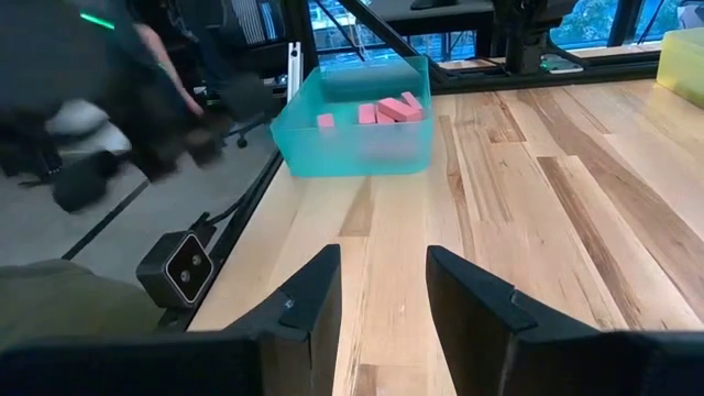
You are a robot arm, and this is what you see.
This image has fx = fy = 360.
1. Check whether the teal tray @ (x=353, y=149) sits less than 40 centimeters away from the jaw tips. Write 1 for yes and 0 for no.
1
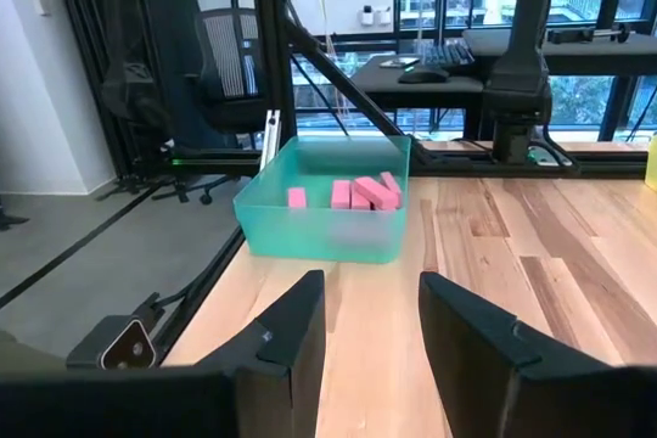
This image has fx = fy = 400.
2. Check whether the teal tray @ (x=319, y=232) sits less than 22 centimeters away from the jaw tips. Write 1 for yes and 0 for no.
0
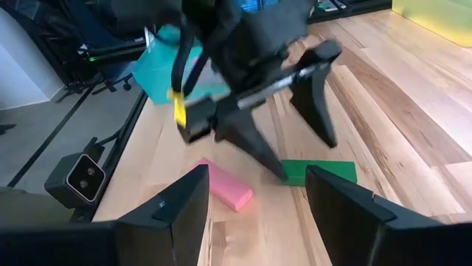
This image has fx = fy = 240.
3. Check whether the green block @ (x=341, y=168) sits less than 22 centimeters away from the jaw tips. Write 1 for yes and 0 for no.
1
